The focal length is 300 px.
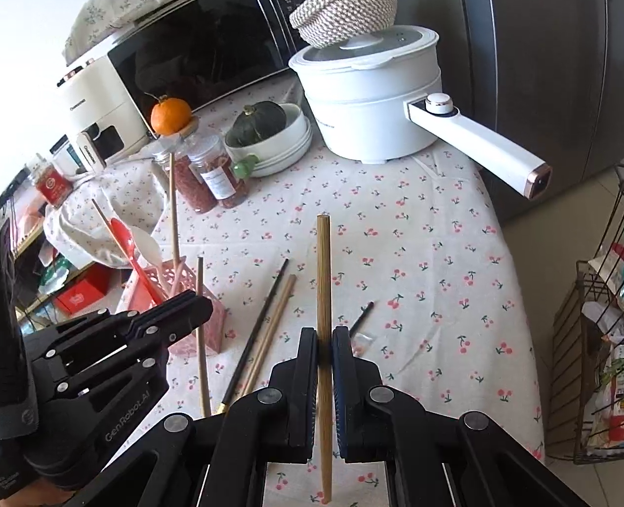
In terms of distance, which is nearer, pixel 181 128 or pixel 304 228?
pixel 304 228

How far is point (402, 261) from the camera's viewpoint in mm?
340

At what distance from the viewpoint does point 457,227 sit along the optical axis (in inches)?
13.47

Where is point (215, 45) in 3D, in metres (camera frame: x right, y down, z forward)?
(-0.205, -0.431, 0.503)

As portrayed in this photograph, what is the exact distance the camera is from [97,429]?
0.08 metres

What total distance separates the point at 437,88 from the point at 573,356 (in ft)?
1.47

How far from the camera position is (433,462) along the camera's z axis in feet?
0.16

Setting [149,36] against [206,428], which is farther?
[149,36]

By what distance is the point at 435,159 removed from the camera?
0.43 m

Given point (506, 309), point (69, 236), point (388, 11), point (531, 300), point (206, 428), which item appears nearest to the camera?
point (206, 428)

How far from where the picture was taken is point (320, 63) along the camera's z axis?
0.35 meters

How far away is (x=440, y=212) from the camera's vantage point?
1.201 feet

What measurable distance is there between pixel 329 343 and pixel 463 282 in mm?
233

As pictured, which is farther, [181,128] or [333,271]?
[181,128]

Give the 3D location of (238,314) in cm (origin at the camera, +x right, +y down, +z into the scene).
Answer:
(-9.2, 7.5, 36.7)

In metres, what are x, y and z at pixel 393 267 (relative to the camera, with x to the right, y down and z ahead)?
(0.093, 0.015, 0.340)

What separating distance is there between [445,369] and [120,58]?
76.9 centimetres

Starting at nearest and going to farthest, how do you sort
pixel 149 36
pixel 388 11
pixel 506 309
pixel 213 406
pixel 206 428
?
1. pixel 206 428
2. pixel 506 309
3. pixel 213 406
4. pixel 388 11
5. pixel 149 36

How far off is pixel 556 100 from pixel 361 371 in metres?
0.66

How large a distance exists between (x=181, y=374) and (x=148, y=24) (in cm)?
64.3

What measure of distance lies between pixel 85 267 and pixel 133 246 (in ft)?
2.48

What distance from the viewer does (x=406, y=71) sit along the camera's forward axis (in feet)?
1.08

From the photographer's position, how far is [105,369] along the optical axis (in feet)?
0.38
